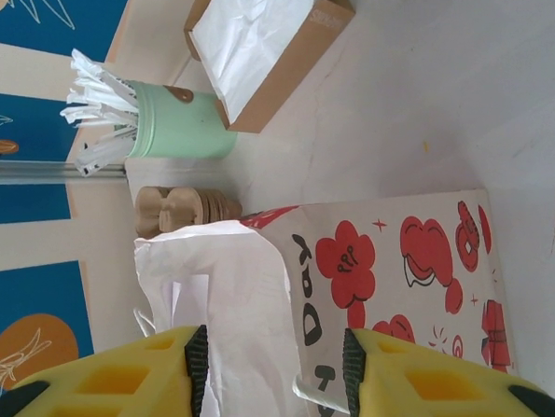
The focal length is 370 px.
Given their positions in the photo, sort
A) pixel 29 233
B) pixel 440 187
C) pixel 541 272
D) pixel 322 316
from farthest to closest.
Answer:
pixel 29 233 > pixel 440 187 > pixel 541 272 > pixel 322 316

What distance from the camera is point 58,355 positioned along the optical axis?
769mm

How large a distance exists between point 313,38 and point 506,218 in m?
0.27

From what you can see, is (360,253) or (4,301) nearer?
(360,253)

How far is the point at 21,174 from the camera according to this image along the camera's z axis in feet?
2.80

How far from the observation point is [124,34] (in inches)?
23.95

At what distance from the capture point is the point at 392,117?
375 millimetres

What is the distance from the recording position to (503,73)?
29.8 centimetres

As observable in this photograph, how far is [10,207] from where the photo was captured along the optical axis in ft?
2.72

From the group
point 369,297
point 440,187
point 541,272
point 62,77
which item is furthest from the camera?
point 62,77

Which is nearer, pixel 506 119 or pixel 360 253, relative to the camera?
pixel 360 253

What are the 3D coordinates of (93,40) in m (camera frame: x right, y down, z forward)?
(-0.305, -0.279, 0.600)

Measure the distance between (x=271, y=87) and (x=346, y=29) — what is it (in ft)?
0.35

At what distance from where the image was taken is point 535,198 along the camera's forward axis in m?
0.29

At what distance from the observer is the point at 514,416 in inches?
2.19

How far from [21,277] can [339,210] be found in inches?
34.02

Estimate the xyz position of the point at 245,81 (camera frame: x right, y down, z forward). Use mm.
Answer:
(-41, -164, 473)

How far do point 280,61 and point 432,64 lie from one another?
0.17 m

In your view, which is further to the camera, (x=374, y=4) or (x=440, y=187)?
(x=374, y=4)

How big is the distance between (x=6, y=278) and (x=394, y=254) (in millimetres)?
871

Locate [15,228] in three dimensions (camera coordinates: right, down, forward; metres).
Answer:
(-0.599, 0.045, 0.817)

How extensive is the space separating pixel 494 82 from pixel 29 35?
0.64m

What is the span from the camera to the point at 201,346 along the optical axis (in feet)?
0.30
